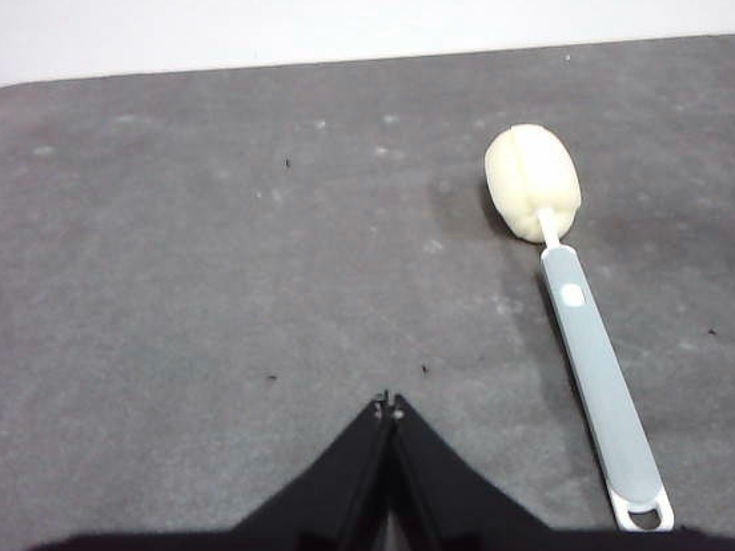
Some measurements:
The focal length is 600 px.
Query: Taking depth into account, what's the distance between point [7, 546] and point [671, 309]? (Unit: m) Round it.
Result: 0.32m
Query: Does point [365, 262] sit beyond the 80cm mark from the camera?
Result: No
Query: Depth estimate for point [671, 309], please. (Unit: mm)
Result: 317mm
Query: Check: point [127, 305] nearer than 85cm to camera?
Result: Yes
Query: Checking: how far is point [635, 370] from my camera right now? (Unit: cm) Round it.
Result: 28cm
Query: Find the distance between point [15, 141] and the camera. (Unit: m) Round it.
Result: 0.55m
